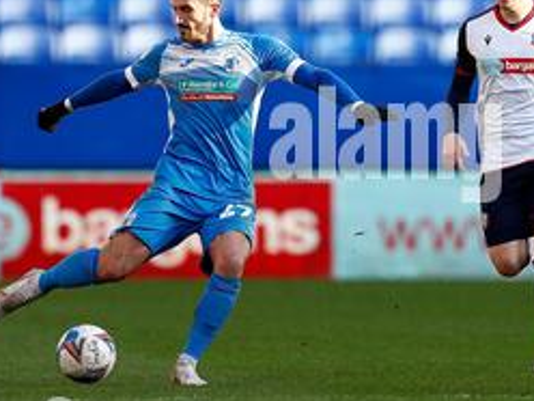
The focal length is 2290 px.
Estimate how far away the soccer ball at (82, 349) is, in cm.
1055.5
